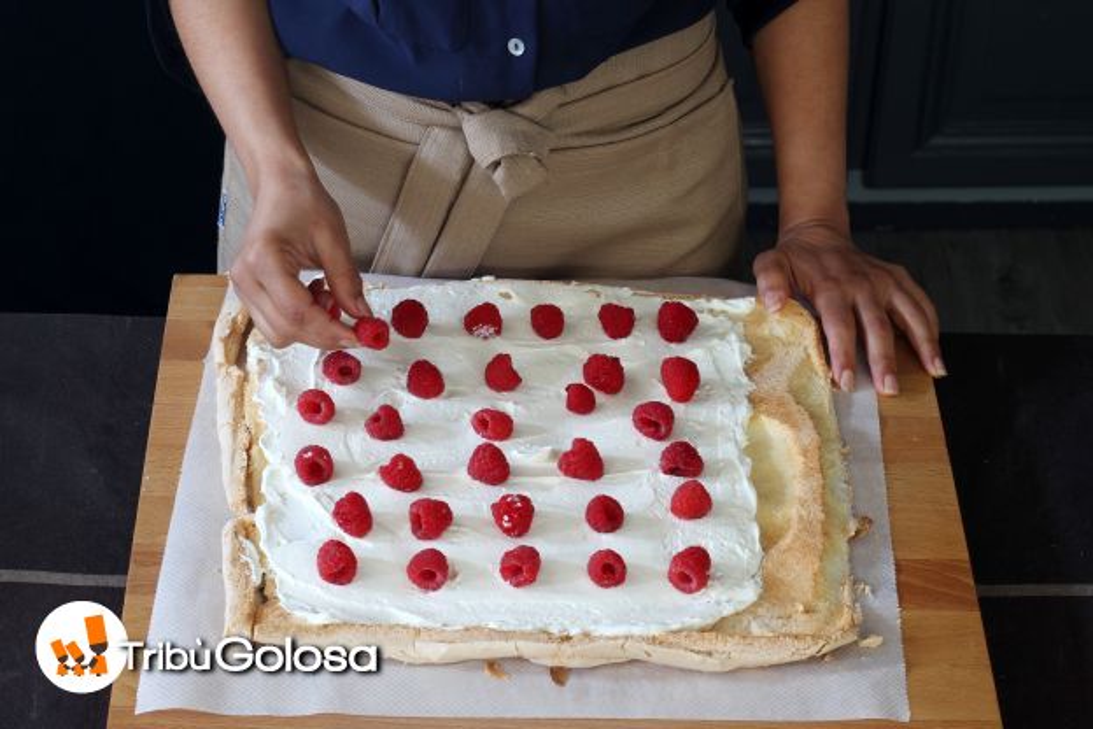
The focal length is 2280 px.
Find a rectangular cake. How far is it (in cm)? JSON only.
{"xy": [542, 481], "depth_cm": 134.3}
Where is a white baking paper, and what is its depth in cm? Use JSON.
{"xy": [529, 682], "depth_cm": 126.4}
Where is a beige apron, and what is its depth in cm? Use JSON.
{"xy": [529, 169], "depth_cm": 145.7}
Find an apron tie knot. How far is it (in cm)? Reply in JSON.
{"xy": [507, 148], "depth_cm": 144.0}
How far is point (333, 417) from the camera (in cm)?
137.6
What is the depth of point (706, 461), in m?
1.356
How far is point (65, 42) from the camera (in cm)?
192.5
